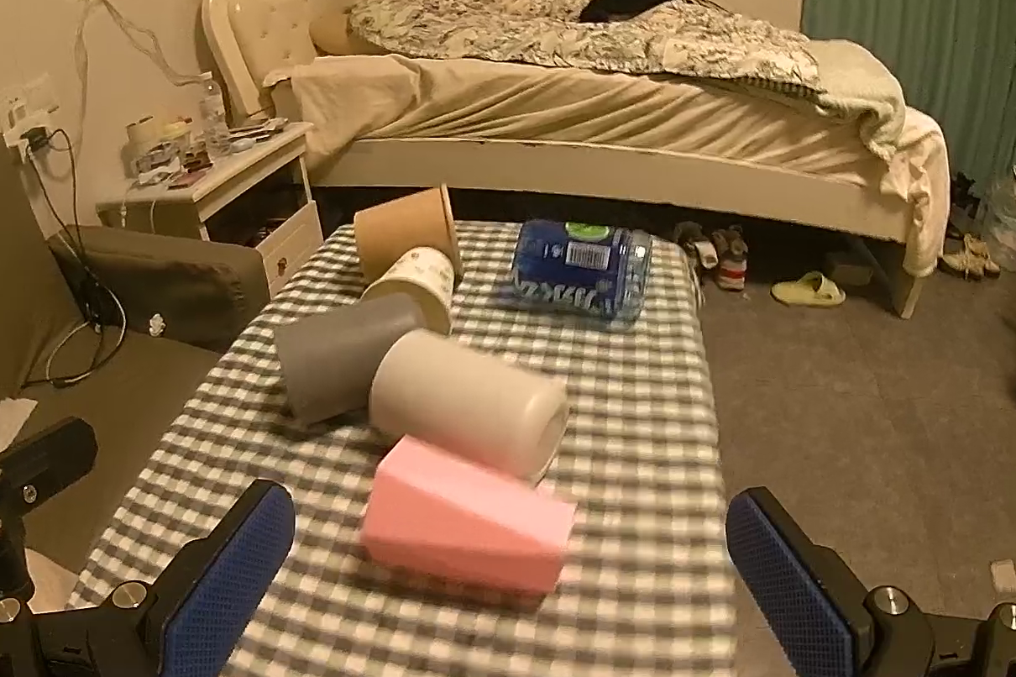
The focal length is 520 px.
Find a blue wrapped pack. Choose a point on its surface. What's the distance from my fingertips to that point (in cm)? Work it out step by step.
Where the fingertips would meet: pixel (519, 479), depth ≈ 12.9 cm
Blue wrapped pack: pixel (582, 275), depth ≈ 41.5 cm
Ahead = object depth − fingertip depth = 41.5 − 12.9 = 28.6 cm
Right of the fingertips ≈ 5.3 cm
Down from the fingertips ≈ -8.6 cm
Total distance = √(ahead² + right² + down²) = √(28.6² + 5.3² + (-8.6)²) = 30.3 cm
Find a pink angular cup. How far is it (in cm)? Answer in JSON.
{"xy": [468, 525], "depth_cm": 22.8}
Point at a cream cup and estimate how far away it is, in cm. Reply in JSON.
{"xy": [468, 403], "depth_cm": 27.9}
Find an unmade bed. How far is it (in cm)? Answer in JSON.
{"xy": [599, 109], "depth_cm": 117.3}
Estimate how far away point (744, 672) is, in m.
0.603
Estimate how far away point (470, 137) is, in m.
1.269
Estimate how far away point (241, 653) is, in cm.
21.1
